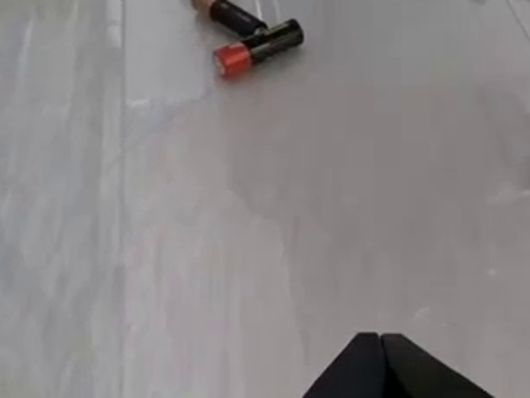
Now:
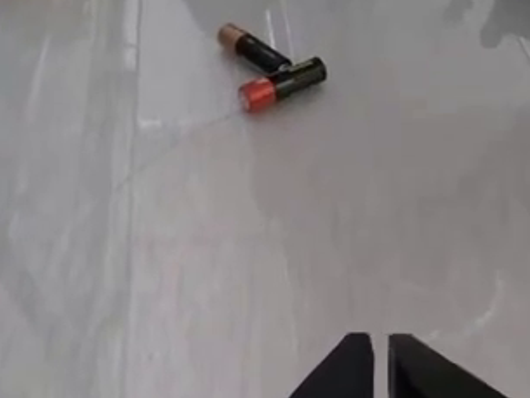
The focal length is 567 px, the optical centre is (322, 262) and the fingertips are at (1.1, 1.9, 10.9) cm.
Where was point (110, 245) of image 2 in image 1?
[100, 226]
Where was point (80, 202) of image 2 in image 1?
[70, 183]
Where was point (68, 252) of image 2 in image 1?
[57, 233]
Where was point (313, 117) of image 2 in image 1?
[291, 81]
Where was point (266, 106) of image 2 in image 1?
[242, 72]
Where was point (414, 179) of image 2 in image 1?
[395, 142]
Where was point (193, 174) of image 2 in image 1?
[182, 151]
